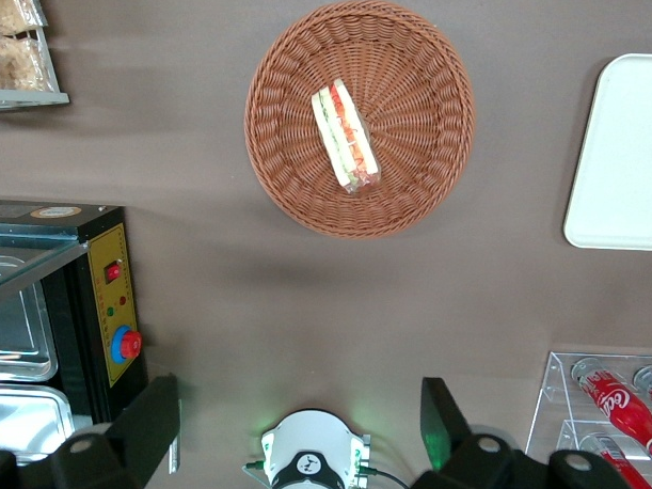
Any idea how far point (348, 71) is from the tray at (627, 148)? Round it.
41 centimeters
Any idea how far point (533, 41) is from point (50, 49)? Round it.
65 centimeters
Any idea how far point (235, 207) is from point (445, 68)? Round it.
35 centimeters
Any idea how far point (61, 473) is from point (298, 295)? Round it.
58 centimeters
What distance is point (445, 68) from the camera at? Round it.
51 centimeters
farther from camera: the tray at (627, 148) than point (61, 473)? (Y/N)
Y
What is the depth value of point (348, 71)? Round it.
55 centimeters
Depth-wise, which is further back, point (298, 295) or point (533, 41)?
point (298, 295)
